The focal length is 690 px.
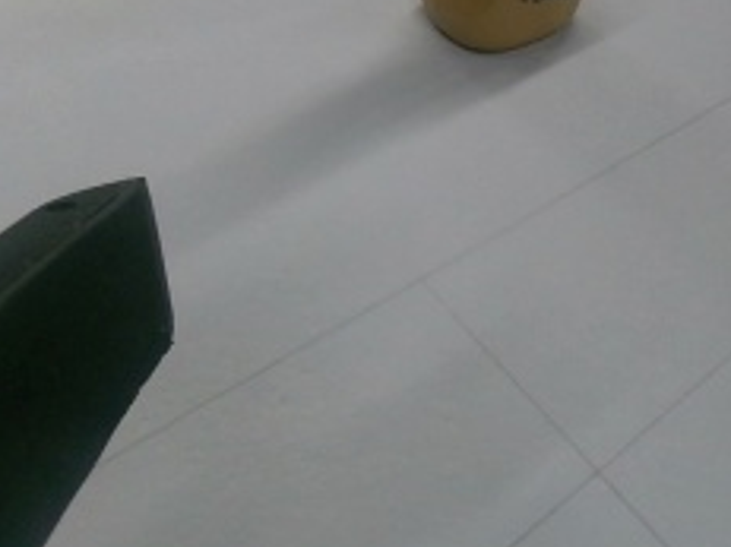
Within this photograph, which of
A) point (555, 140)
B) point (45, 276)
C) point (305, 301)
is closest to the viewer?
point (45, 276)

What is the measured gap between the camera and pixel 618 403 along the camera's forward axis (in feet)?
0.730

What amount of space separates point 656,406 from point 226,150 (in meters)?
0.199

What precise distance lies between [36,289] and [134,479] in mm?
162

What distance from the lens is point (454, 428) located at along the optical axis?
0.720 ft

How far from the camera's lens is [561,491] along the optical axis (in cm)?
20.6

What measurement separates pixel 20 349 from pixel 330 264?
0.196 m

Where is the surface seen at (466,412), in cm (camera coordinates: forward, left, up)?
(22.3, -3.4, -4.5)

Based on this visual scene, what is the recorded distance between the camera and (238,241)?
26.9cm

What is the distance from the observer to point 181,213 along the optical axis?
0.913 ft

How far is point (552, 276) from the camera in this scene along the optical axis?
0.836 feet

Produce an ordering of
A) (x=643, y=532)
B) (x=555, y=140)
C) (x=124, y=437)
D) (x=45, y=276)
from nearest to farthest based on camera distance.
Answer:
(x=45, y=276), (x=643, y=532), (x=124, y=437), (x=555, y=140)

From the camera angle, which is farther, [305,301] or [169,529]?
[305,301]

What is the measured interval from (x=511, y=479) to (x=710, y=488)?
64 mm

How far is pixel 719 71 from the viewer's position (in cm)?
33.0

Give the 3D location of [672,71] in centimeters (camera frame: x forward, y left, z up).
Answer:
(33.1, -15.7, 10.4)

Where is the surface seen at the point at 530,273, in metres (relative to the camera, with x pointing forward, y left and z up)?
(0.257, -0.063, 0.000)

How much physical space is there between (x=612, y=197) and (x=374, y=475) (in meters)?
0.154

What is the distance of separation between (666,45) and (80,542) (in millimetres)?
337

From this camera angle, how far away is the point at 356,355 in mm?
237

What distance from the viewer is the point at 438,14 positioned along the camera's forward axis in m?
0.338

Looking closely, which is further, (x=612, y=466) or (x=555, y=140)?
(x=555, y=140)

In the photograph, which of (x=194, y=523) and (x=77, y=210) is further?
(x=194, y=523)
